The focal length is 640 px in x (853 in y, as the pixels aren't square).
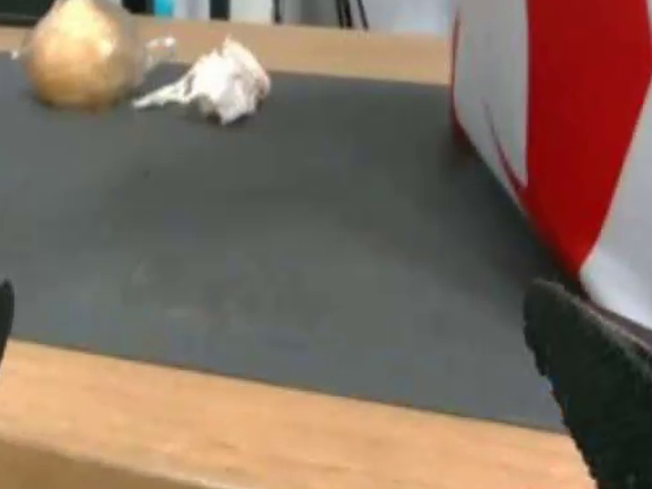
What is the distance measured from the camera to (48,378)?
0.217 meters

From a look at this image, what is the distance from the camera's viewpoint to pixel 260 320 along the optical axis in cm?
26.0

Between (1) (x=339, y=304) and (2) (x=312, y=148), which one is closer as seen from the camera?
(1) (x=339, y=304)

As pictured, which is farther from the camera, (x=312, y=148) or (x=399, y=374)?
(x=312, y=148)

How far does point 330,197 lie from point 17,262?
0.564ft

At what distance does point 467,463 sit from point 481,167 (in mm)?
237

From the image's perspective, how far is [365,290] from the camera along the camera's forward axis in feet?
0.940

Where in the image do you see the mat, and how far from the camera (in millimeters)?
(227, 211), 341 millimeters

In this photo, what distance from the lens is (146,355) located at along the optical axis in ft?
0.761

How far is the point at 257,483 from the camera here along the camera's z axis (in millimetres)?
189

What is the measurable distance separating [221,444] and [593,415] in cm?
11.9

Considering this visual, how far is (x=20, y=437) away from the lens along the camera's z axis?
193 millimetres

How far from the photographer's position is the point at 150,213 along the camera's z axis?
13.05 inches

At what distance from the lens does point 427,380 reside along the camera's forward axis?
238 mm

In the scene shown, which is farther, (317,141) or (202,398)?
(317,141)

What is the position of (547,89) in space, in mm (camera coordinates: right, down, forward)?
(86, -46, 270)

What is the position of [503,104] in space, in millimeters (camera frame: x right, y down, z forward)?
(79, -47, 307)

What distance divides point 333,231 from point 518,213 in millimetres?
105
